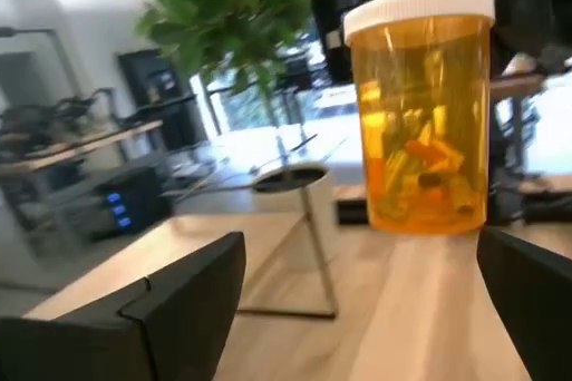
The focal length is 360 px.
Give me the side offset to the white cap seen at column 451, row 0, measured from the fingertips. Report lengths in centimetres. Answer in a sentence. Laterally, the white cap seen at column 451, row 0 lies away from the gripper tips by 2.2 cm to the right.
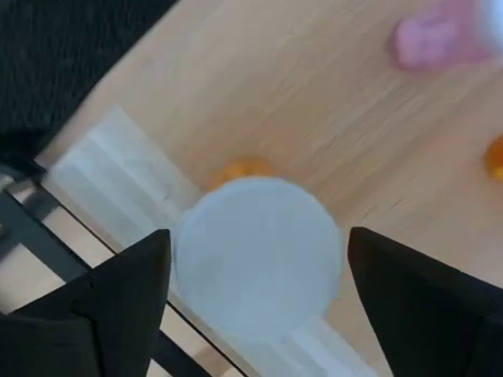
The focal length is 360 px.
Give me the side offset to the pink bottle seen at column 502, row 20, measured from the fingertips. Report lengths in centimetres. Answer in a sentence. Laterally, the pink bottle seen at column 502, row 20 lies away from the gripper tips by 5.5 cm to the right.
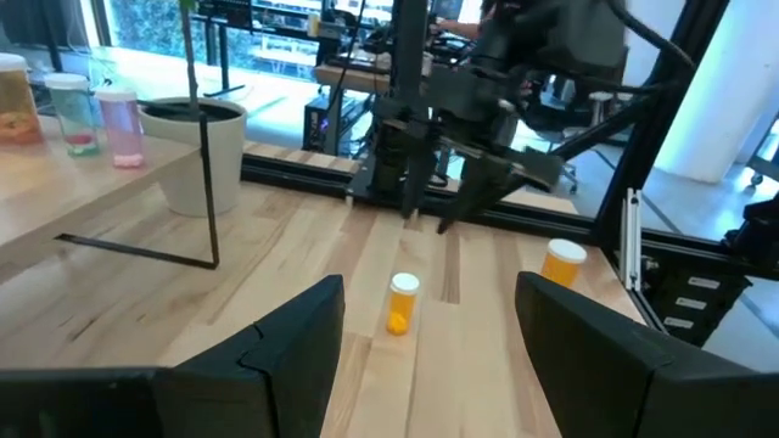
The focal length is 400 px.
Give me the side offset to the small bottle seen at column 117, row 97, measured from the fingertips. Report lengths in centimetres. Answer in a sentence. Laterally, the small bottle seen at column 117, row 97 lies away from the gripper tips by 22.2 cm to the left.
